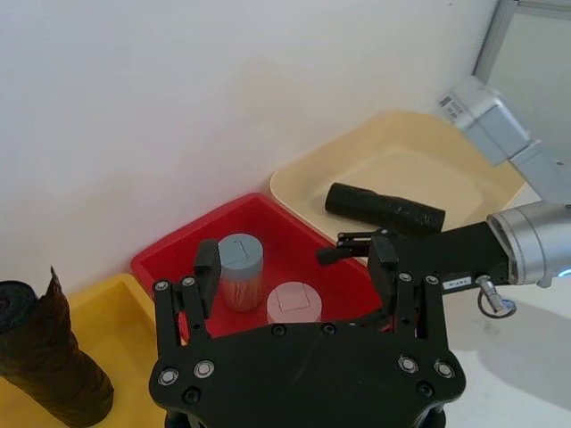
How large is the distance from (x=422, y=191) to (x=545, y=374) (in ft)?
1.023

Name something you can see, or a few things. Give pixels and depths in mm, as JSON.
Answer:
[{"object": "cream tray", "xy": [464, 170], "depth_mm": 624}]

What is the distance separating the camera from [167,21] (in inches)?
11.32

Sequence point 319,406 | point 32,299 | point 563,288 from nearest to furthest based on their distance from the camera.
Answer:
point 319,406 < point 32,299 < point 563,288

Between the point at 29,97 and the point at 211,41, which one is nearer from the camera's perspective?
the point at 29,97

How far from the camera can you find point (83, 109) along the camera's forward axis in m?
0.272

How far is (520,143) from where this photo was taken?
206 mm

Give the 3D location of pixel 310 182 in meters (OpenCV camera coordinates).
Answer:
(0.040, -0.051, 0.549)

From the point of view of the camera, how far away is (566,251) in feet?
0.793

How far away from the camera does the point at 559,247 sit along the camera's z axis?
242mm

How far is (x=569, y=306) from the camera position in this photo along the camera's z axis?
0.450m

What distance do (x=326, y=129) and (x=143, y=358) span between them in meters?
0.391

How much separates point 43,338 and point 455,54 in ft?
2.740

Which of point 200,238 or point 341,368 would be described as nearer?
point 341,368

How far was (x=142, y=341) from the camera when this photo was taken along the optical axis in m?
0.369

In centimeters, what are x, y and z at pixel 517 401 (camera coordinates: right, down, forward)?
(23.8, 19.1, 35.5)

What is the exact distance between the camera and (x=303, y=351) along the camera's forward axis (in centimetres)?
10.9

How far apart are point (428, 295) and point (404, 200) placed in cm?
39.5
